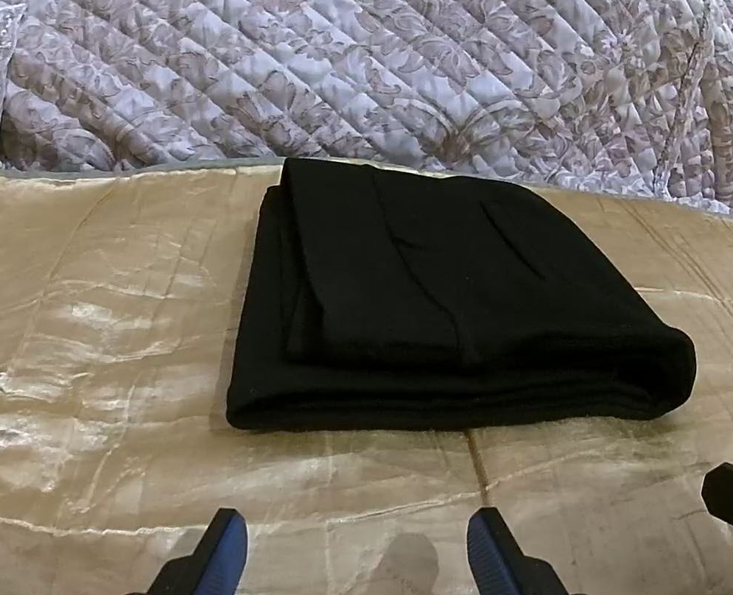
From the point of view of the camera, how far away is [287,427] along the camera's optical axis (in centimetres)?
16.0

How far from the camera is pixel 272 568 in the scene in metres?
0.118

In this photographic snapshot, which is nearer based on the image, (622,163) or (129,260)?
(129,260)

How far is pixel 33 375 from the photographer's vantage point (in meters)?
0.176

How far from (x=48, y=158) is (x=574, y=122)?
545 millimetres

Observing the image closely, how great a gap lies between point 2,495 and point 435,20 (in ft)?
1.591

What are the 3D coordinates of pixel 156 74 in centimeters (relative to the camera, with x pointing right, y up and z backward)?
(-19.0, 22.3, -35.9)

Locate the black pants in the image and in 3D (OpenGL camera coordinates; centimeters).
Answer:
(435, 304), at (2.9, -0.3, -18.8)

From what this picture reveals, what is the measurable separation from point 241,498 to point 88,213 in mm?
273

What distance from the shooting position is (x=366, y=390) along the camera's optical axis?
0.530ft

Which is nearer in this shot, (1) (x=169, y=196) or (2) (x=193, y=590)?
(2) (x=193, y=590)

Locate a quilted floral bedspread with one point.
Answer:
(362, 24)

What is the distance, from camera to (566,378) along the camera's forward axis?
17.1 centimetres

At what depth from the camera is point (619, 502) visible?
0.140 metres

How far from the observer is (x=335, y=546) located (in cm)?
12.6

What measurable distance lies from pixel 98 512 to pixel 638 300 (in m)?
0.267

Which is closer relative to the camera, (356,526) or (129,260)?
(356,526)

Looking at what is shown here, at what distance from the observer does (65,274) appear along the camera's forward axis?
237mm

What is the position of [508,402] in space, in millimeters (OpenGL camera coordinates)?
(57, -40, -169)

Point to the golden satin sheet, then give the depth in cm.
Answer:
(30,348), 18.8 cm
